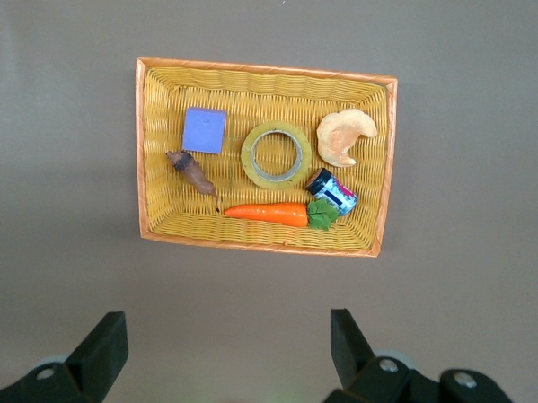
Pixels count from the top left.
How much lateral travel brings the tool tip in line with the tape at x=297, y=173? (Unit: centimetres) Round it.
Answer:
right 9
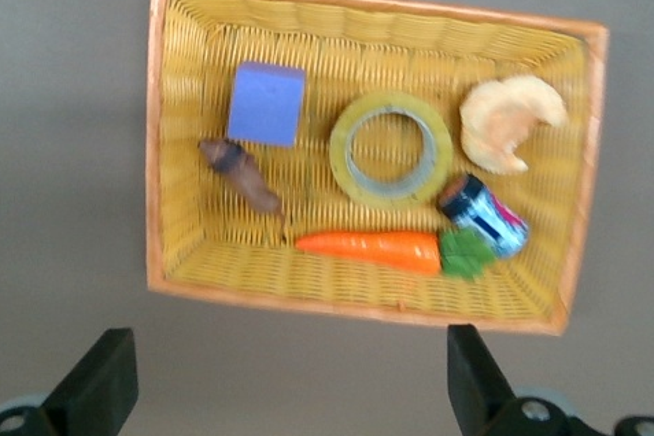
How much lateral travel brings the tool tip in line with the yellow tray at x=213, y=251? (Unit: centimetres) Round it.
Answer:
left 10
